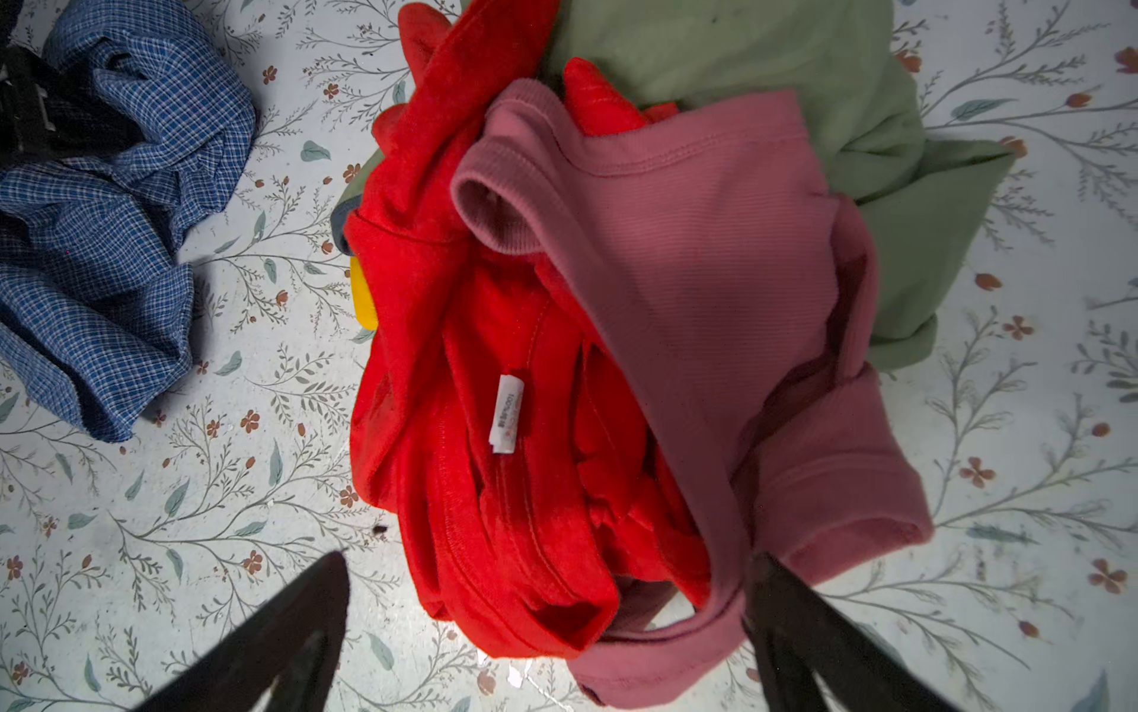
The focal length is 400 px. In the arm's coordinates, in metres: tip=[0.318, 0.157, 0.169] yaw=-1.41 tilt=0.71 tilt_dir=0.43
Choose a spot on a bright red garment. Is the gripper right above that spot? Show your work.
Bright red garment: at (527, 527)
Spot straight below the gripper: (580, 525)
Error right in the image ≈ -0.018 m
Error up in the image ≈ 0.000 m
Image right, in the arm's axes = (cos(yaw), sin(yaw)) = (cos(-1.41), sin(-1.41)) = (0.160, -0.987)
Image up, in the arm's axes = (-sin(yaw), cos(yaw)) = (0.987, 0.160)
Move = error right × image right + error up × image up = -0.018 × (0.160, -0.987) + 0.000 × (0.987, 0.160) = (-0.003, 0.018) m
Goal = tip + move = (0.318, 0.157) + (-0.003, 0.018) = (0.315, 0.175) m
Length of the move = √((-0.003)² + 0.018²) = 0.018 m
Lined up (within 0.02 m)? 0.018 < 0.02, so yes
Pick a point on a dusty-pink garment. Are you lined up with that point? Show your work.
Dusty-pink garment: at (705, 245)
Spot straight below the gripper: (580, 525)
Error right in the image ≈ 0.051 m
Error up in the image ≈ 0.094 m
Image right, in the arm's axes = (cos(yaw), sin(yaw)) = (cos(-1.41), sin(-1.41)) = (0.160, -0.987)
Image up, in the arm's axes = (-sin(yaw), cos(yaw)) = (0.987, 0.160)
Move = error right × image right + error up × image up = 0.051 × (0.160, -0.987) + 0.094 × (0.987, 0.160) = (0.101, -0.035) m
Goal = tip + move = (0.318, 0.157) + (0.101, -0.035) = (0.419, 0.122) m
Length of the move = √(0.101² + (-0.035)²) = 0.107 m
Lined up (within 0.02 m)? 0.107 ≥ 0.02, so no
